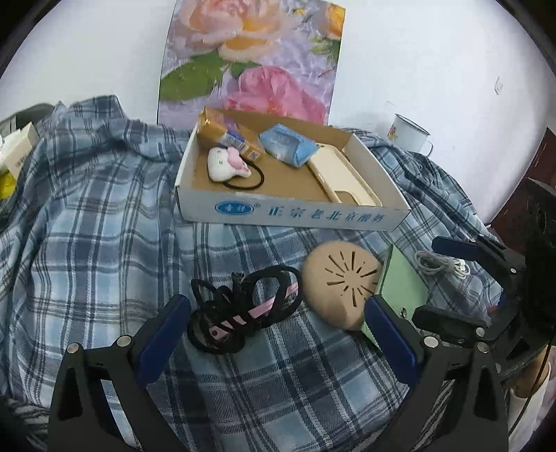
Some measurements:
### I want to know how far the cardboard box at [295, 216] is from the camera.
Around 18.7 cm.

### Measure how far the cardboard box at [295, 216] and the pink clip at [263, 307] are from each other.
Around 8.5 cm.

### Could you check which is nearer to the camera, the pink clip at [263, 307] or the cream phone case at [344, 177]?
The pink clip.

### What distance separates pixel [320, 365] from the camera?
Around 12.4 cm.

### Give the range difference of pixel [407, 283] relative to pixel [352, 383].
Around 4.3 cm.

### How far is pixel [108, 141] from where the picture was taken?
Around 19.7 cm.

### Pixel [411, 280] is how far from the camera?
Around 16.7 cm.

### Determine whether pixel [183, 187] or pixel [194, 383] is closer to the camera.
Pixel [194, 383].

